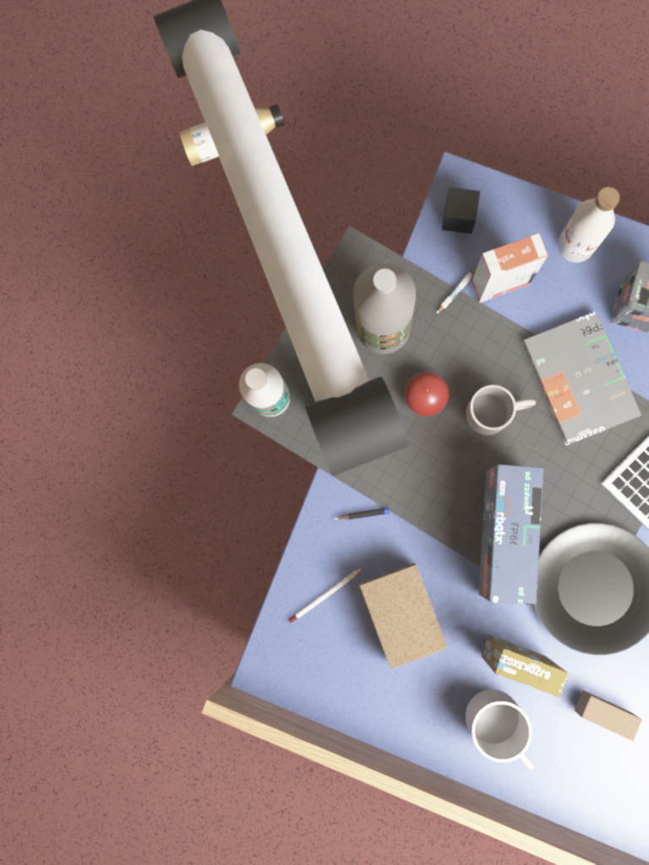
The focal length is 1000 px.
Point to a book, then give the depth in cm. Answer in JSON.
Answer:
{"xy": [581, 378], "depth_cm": 158.2}

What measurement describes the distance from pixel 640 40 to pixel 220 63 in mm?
1574

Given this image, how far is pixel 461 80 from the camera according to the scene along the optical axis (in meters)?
2.288

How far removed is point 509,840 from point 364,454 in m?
0.785

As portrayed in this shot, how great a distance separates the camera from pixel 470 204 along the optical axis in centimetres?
157.2

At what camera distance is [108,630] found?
7.243 ft

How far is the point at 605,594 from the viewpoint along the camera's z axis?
5.134 ft

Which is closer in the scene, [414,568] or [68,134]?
[414,568]

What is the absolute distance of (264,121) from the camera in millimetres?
1351

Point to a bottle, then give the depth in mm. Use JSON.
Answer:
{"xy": [588, 226], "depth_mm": 1471}

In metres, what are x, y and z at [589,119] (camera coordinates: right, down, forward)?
(0.600, -0.710, 2.263)

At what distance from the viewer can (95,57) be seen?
2341 mm

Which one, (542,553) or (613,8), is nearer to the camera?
(542,553)

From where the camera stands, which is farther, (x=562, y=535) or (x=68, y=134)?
(x=68, y=134)

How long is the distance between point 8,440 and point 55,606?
38.8 centimetres

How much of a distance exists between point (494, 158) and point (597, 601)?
1.131m

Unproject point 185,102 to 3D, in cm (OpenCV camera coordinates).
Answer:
(-32.3, -76.6, 231.8)

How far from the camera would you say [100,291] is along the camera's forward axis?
89.94 inches

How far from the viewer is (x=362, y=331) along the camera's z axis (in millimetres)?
1511
